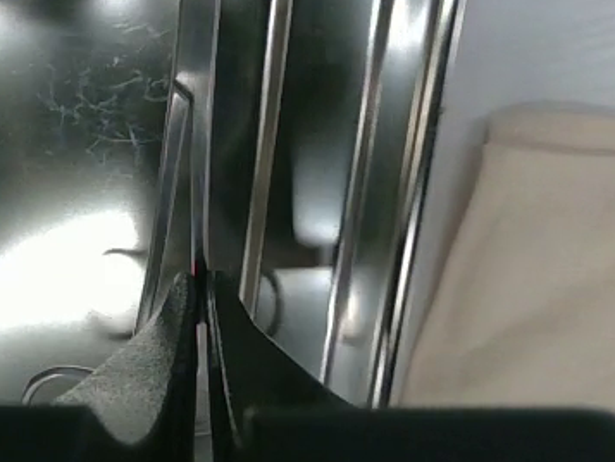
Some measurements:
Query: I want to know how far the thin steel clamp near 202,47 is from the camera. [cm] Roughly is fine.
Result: 17 centimeters
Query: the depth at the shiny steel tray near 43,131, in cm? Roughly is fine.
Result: 17 centimeters
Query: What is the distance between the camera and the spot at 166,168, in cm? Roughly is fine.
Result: 18 centimeters
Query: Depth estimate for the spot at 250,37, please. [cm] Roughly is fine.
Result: 18 centimeters
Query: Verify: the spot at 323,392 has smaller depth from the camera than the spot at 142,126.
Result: yep
